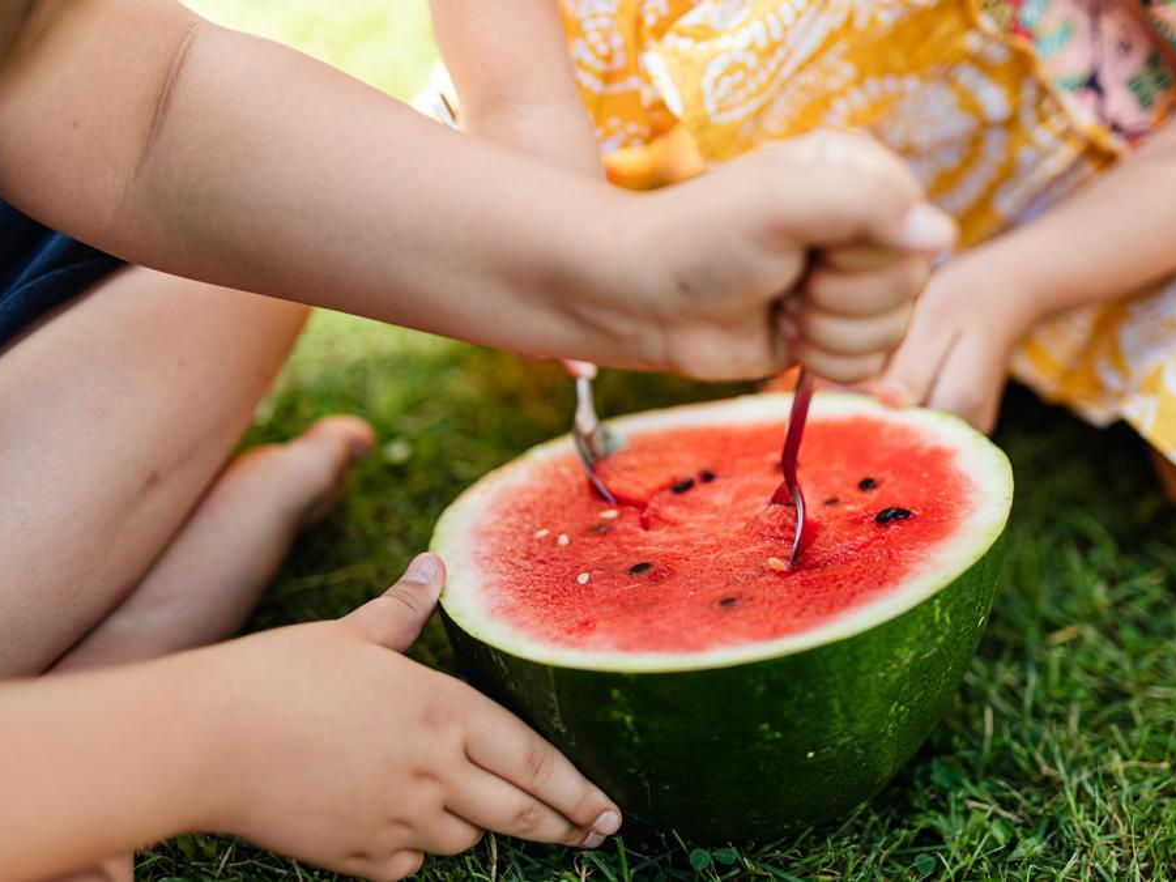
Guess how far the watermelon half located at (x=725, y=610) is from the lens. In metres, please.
That's 0.641 metres.
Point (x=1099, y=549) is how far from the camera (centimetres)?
That's 87.6 centimetres.
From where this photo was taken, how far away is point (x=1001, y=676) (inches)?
Point (x=1001, y=676) sits about 30.8 inches away.
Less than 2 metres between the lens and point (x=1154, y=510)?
yes
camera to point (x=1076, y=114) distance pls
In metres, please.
Roughly 0.862 metres from the viewpoint.
